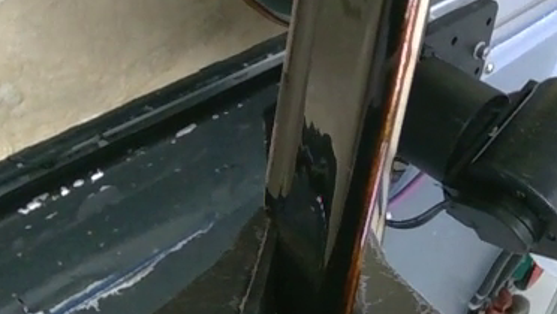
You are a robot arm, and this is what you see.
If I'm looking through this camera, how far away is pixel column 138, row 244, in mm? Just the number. 303
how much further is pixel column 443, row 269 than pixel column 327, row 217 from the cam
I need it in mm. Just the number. 549
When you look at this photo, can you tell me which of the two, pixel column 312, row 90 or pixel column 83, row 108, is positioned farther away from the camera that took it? pixel column 83, row 108
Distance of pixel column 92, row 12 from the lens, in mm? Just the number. 229
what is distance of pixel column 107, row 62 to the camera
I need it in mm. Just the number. 245
